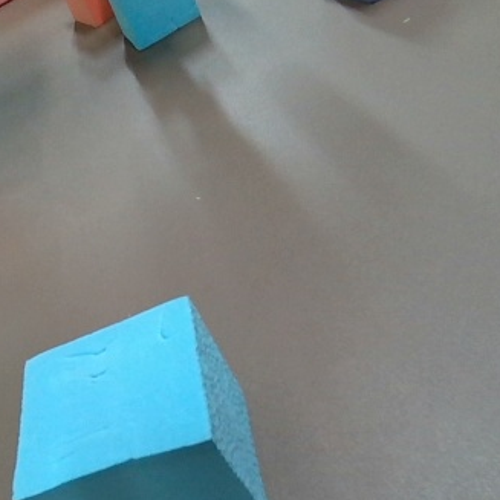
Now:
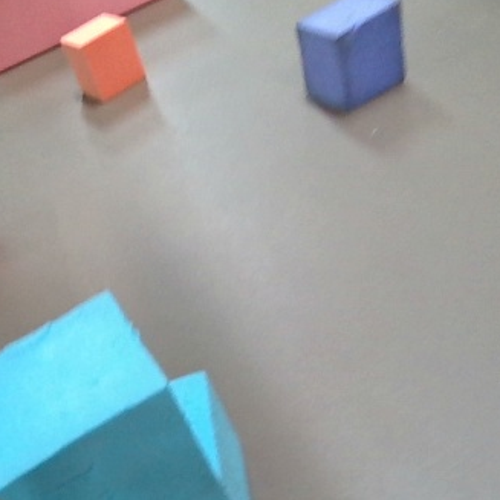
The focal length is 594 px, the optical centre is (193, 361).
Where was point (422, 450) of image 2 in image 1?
[482, 390]
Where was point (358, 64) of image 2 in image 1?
out of view
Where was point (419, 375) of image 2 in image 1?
[474, 296]
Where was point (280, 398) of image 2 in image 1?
[295, 334]
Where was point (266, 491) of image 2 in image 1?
[278, 450]
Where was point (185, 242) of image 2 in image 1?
[183, 164]
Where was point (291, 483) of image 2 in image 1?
[309, 439]
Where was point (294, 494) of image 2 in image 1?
[313, 453]
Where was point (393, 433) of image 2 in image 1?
[442, 371]
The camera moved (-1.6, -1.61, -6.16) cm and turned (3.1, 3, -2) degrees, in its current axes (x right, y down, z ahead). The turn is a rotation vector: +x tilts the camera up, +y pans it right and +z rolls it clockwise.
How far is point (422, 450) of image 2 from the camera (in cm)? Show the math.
In image 1: (482, 390)
Lens distortion: small
Without the rotation = (482, 390) rotated by (-3.1, -3, 2) degrees = (444, 431)
Parallax in x = 444 − 422 = 22 px
Pixels from centre = 444 − 193 = 251 px
Depth = (focal length × move right − pixels from centre × move ahead) ÷ parallax = (594 × (-1.6) − 251 × (-6.16)) ÷ 22 = (-950.4 − (-1546.16)) ÷ 22 = 595.76 ÷ 22 = 27.1 cm
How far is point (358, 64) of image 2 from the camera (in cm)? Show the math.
In image 1: out of view, so can't triangulate
Depth by eye ≈ 45.7 cm
